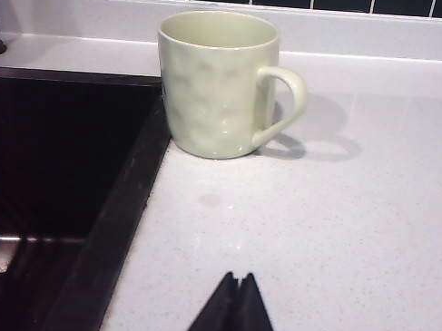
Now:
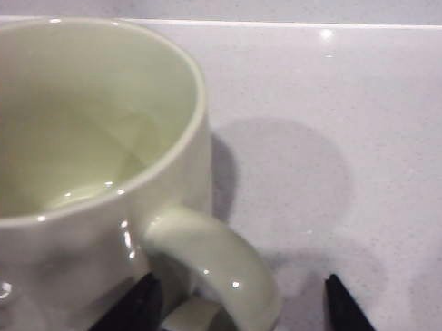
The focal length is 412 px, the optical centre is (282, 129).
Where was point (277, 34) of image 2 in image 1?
[305, 58]
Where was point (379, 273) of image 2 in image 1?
[358, 148]
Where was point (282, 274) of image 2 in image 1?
[307, 144]
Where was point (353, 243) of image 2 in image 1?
[345, 138]
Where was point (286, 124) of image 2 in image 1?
[310, 95]
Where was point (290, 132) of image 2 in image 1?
[312, 98]
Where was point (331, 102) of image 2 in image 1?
[338, 88]
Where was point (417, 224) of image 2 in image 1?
[382, 135]
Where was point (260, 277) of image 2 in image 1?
[301, 79]
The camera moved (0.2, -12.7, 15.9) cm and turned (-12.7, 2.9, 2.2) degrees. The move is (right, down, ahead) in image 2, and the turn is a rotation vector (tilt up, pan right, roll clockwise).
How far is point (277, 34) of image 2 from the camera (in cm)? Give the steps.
Match in image 1: (305, 58)
Lens distortion: small
With the camera's turn undone = (305, 58) rotated by (12.7, -2.9, -2.2) degrees = (280, -42)
Shift in y = -42 − 34 = -76 px
Pixels from centre = -42 − 129 = -171 px
Depth = (focal length × move down − pixels from centre × move ahead) / shift = (412 × (-12.7) − (-171) × 15.9) / (-76) = (-5232.4 − (-2718.9)) / (-76) = -2513.5 / (-76) = 33.1 cm
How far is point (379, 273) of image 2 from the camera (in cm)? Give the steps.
Match in image 1: (358, 148)
Lens distortion: small
With the camera's turn undone = (358, 148) rotated by (12.7, -2.9, -2.2) degrees = (336, 54)
Shift in y = 54 − 273 = -219 px
Pixels from centre = 54 − 129 = -75 px
Depth = (focal length × move down − pixels from centre × move ahead) / shift = (412 × (-12.7) − (-75) × 15.9) / (-219) = (-5232.4 − (-1192.5)) / (-219) = -4039.9 / (-219) = 18.4 cm
